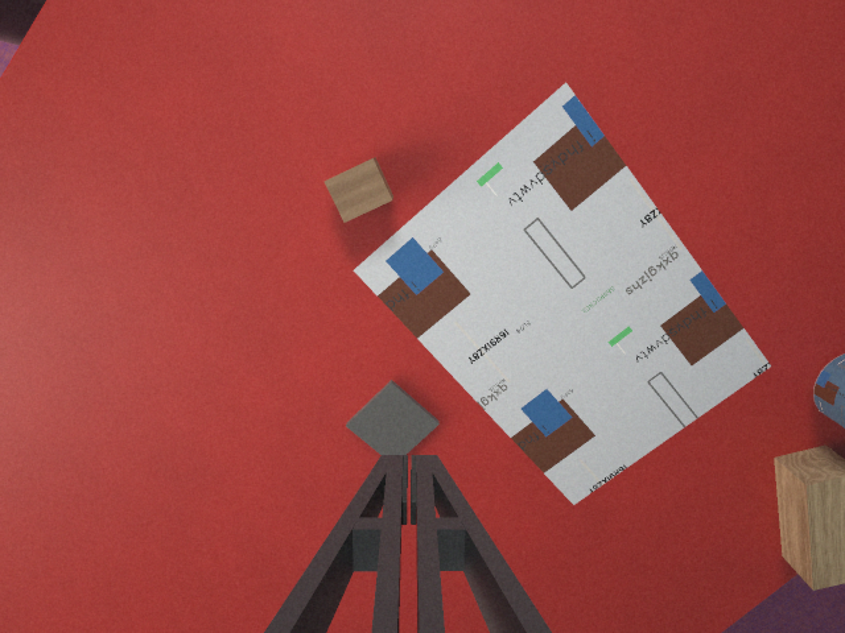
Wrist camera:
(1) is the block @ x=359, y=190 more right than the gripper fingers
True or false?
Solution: False
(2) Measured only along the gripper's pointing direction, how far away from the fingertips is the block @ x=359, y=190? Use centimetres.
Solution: I'd say 28.6cm.
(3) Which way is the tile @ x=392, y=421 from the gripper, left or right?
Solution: It's left for the tile @ x=392, y=421.
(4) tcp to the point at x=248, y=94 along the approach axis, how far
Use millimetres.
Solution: Around 312mm forward.
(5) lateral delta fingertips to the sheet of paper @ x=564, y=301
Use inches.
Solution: Maybe 4.9in right.
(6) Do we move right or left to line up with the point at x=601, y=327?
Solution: Right!
